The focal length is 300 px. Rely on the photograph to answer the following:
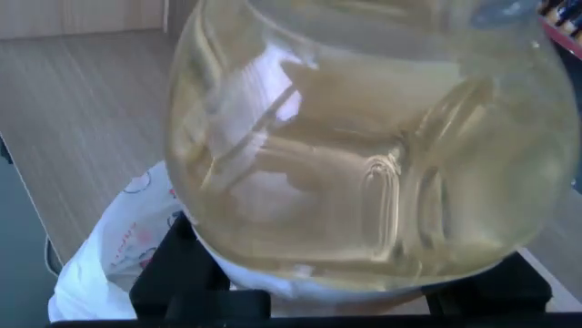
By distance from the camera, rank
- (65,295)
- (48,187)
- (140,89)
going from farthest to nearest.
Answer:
(140,89) → (48,187) → (65,295)

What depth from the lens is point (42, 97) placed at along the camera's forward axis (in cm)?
45.5

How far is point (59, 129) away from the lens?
438mm

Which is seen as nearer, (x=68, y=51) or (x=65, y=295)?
(x=65, y=295)

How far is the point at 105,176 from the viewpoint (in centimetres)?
42.7

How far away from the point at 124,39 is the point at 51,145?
0.917 feet

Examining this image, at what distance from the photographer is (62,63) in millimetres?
504

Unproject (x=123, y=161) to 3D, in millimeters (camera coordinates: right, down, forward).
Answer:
(-254, 1, 451)

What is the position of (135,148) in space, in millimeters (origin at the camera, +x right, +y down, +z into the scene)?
(-245, -19, 470)

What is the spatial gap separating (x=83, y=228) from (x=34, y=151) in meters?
0.134

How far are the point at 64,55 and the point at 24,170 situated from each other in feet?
0.781

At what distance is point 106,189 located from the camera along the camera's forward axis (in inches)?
16.45

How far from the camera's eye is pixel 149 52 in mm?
599

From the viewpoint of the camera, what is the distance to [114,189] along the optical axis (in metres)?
0.423

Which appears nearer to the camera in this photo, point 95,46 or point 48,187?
point 48,187

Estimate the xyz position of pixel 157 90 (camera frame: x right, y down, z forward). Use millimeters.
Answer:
(-247, -132, 554)

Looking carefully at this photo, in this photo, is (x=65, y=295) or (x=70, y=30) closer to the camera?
(x=65, y=295)

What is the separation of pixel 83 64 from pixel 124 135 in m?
0.169

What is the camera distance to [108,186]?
42.1 centimetres

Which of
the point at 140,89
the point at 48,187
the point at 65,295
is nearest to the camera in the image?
the point at 65,295

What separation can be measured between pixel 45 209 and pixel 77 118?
153 mm

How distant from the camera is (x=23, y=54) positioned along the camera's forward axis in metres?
0.484

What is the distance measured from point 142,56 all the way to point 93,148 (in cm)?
23.4
